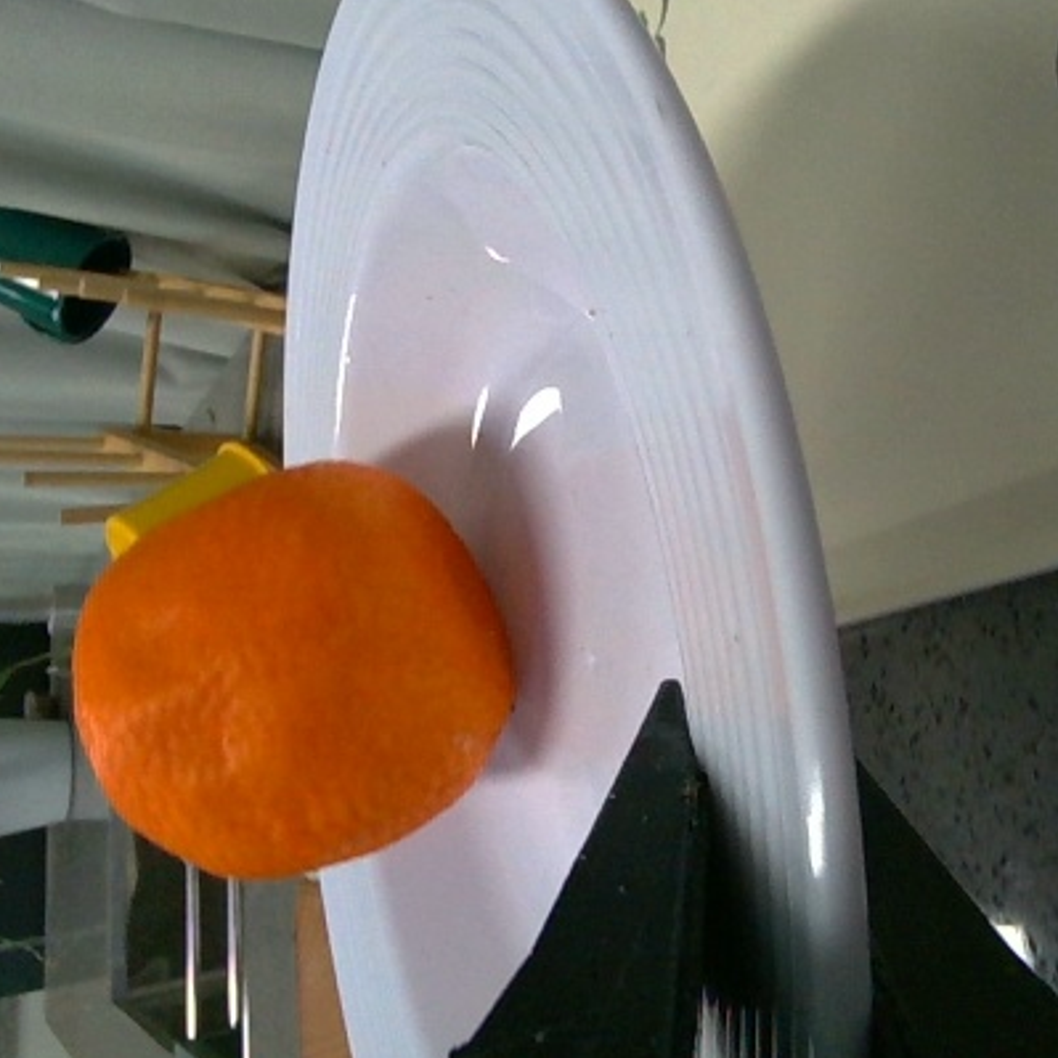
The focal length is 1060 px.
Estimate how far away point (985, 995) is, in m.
0.063
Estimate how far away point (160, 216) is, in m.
0.615
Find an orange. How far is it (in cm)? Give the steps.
Location: (290, 664)
Edge pixels: (94, 768), (483, 585)
Apparent size = √((483 - 94)² + (768 - 585)²) = 430 px
Real size ≈ 6.3 cm
Distance = focal length × real size / apparent size = 1060 × 6.3 / 430 = 15.5 cm
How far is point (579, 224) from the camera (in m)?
0.097
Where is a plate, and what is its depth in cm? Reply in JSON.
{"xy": [526, 324], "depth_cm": 16.5}
